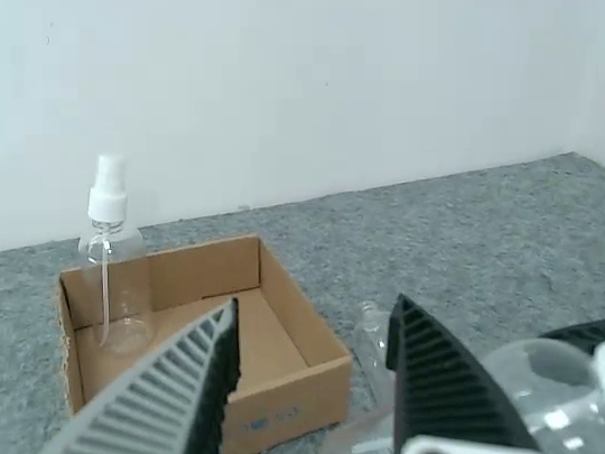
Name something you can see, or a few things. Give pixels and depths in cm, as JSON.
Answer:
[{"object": "box", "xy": [310, 376], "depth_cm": 35.5}]

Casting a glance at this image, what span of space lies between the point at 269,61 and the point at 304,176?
0.526 ft

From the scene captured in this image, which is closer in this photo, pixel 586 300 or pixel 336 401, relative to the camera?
pixel 336 401

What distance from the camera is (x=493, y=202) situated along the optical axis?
68.8 cm

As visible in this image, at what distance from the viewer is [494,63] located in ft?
2.273

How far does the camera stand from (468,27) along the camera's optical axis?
648mm

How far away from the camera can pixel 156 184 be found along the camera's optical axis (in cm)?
59.1

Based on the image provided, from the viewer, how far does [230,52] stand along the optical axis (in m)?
0.544

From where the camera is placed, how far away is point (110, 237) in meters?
0.411

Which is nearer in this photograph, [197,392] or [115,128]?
[197,392]

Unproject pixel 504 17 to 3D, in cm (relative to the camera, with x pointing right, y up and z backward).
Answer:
(26.1, 27.1, -66.1)

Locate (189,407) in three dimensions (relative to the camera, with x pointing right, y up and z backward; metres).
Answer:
(-0.019, -0.031, -0.087)

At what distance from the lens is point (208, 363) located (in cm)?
10.0

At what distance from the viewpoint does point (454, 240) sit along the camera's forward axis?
0.611m

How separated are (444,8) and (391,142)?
6.88 inches

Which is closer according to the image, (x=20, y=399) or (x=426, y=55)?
(x=20, y=399)

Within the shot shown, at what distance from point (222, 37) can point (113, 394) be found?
0.502m

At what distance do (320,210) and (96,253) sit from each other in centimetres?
31.3
